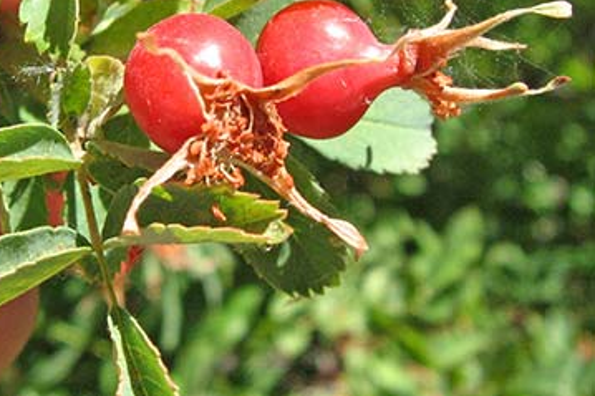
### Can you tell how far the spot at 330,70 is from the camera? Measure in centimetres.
18.1

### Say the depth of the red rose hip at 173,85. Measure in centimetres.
18.1

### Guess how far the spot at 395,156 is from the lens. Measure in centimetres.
22.8

